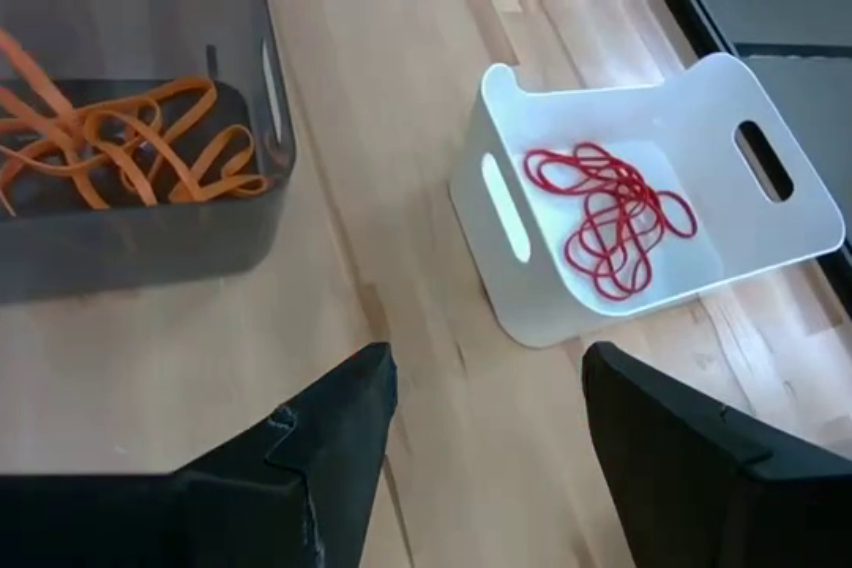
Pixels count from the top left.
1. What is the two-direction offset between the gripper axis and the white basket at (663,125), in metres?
It's 0.139 metres right and 0.031 metres up.
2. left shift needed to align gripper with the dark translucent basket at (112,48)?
Yes.
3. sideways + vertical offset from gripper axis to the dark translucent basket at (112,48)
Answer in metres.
Shift 0.191 metres left and 0.077 metres up.
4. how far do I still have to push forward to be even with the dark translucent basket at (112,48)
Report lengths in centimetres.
Roughly 20.2 centimetres ahead of the tips.
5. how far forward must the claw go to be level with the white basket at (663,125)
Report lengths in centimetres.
Around 28.2 centimetres to go.
